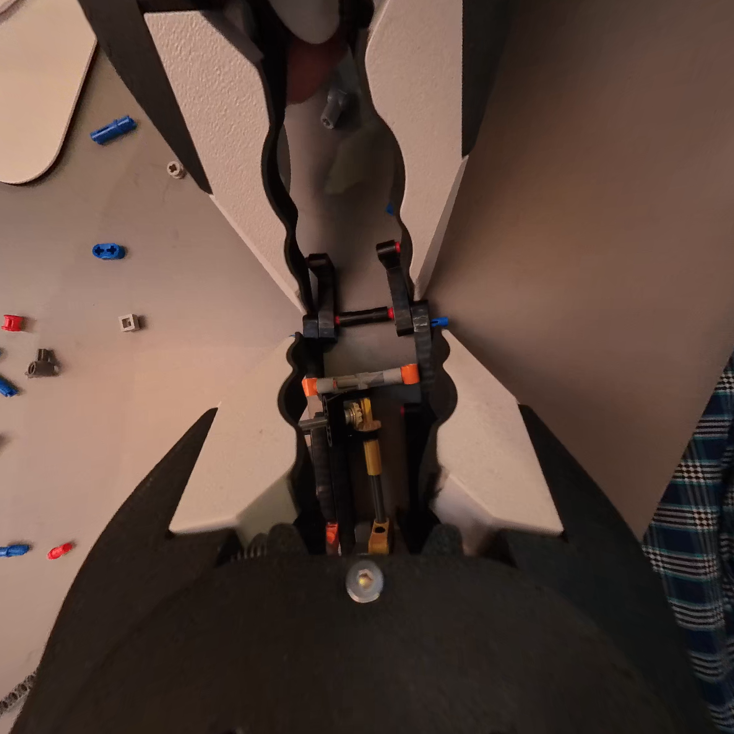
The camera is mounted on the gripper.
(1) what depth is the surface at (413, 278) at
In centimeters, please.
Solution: 12.9 cm
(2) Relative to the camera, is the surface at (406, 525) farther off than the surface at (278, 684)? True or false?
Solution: true
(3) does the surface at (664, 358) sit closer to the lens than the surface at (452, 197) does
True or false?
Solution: false
